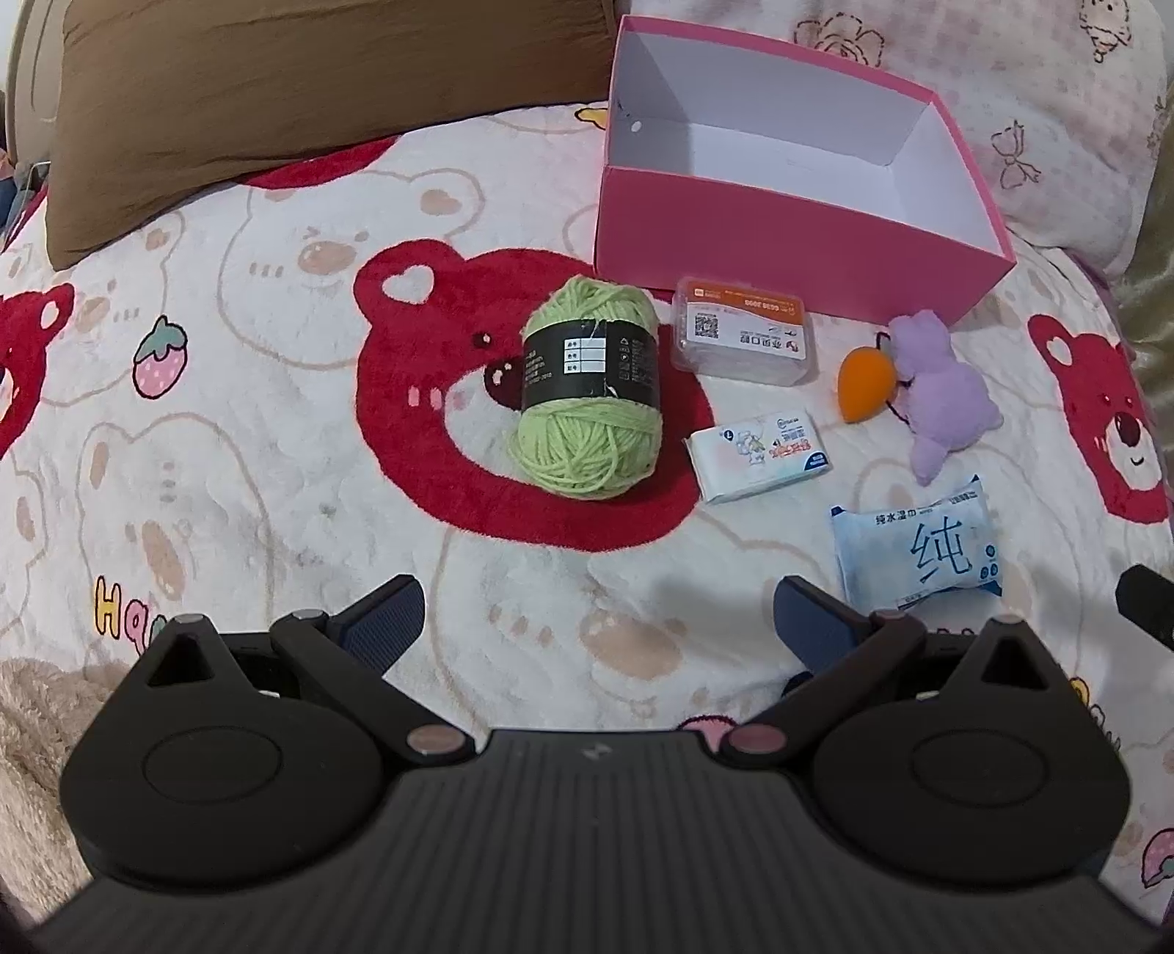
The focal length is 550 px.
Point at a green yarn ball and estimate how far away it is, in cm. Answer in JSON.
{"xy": [585, 448], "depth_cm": 26.1}
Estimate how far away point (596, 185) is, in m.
0.398
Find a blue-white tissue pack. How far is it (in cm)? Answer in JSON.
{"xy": [899, 558], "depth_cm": 28.5}
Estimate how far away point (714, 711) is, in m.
0.261
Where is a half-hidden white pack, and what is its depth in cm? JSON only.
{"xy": [756, 455], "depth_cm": 31.0}
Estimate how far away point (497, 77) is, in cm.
38.4
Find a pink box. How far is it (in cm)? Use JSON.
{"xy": [764, 164], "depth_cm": 41.6}
